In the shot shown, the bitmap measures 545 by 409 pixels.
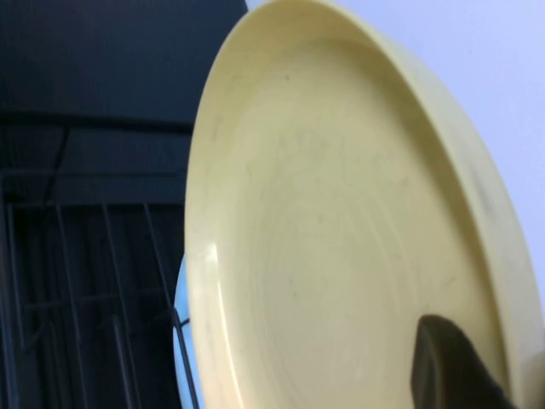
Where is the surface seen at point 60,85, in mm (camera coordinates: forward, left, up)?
(393, 159, 99)

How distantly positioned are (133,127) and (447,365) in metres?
0.354

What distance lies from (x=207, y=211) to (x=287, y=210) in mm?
52

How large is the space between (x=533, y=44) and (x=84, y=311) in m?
0.322

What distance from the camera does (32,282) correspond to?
12.61 inches

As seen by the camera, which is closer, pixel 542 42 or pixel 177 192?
pixel 542 42

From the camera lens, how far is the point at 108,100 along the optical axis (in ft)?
1.331

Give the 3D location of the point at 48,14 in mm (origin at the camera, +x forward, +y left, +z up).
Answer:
(417, 177, 161)

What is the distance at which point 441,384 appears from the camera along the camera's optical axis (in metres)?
0.086

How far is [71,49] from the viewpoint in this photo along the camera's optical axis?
0.411 m

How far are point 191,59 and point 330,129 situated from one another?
32.3 cm

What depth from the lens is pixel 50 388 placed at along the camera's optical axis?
29.8 cm

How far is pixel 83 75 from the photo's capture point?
406 millimetres

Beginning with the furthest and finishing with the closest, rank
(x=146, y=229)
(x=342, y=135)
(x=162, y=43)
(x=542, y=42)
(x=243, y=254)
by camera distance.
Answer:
(x=162, y=43) → (x=146, y=229) → (x=542, y=42) → (x=243, y=254) → (x=342, y=135)

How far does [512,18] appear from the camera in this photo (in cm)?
32.4

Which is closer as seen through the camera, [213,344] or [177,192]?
[213,344]

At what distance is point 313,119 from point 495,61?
21.6 cm

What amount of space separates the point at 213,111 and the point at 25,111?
0.218m

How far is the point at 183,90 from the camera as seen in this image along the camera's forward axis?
442 millimetres

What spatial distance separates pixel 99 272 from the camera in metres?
0.343

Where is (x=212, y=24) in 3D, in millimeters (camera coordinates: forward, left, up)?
(492, 55, 182)

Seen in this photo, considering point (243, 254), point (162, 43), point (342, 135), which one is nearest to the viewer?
point (342, 135)

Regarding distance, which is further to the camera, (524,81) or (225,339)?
(524,81)
